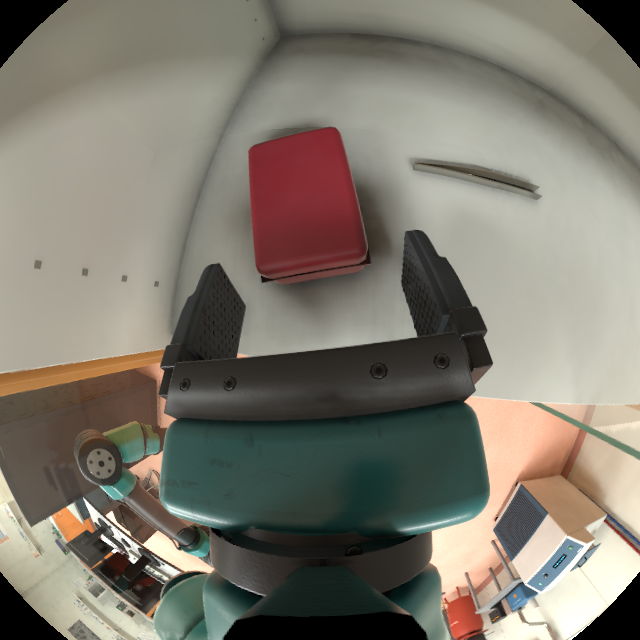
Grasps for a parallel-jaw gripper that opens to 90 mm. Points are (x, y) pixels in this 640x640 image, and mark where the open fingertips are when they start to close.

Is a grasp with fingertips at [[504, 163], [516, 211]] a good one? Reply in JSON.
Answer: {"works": true}

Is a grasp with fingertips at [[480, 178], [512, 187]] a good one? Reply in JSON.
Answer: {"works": false, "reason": "too_narrow"}

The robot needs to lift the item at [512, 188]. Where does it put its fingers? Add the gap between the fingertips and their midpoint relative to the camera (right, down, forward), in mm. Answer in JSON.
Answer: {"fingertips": [[478, 162], [486, 197]], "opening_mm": 34, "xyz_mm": [128, -111, 141]}

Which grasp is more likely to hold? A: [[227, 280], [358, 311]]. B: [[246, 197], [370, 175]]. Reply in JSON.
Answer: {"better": "B", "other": "slips"}

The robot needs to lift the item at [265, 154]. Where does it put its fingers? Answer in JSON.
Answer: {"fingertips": [[246, 225], [378, 202]]}

